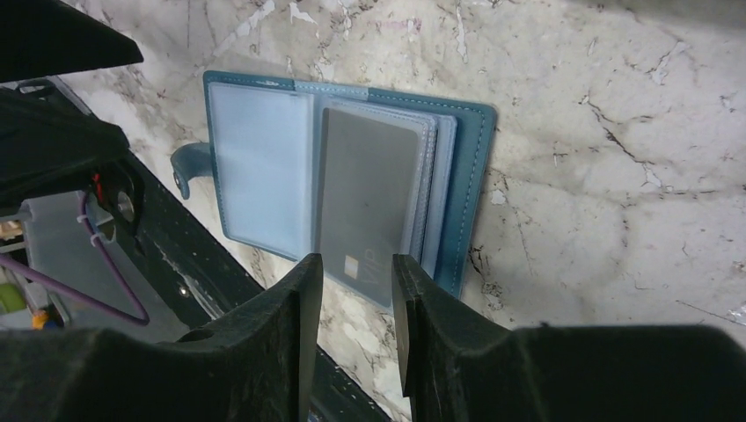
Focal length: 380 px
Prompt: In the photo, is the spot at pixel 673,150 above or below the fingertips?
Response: Above.

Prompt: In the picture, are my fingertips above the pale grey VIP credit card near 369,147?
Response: No.

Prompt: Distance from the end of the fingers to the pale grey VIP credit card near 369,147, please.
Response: 5.0 centimeters.

